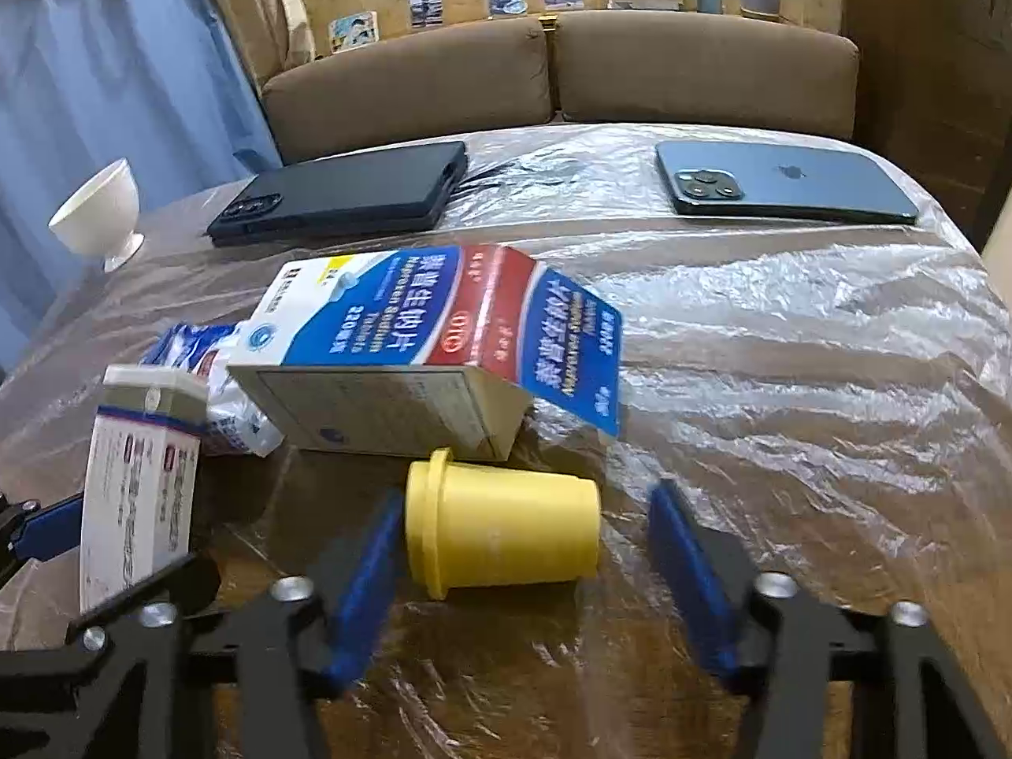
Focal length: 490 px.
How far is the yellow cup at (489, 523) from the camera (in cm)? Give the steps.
Physical span ≈ 4.1 cm
Edge pixels: (405, 523), (599, 523)
Span in pixels = 599 − 405 = 194 px
Depth = focal length × physical span ÷ span in pixels = 490 × 4.1 ÷ 194 = 10.4 cm
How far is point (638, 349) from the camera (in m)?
0.152
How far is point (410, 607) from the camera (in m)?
0.109
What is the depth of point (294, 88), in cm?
116.3
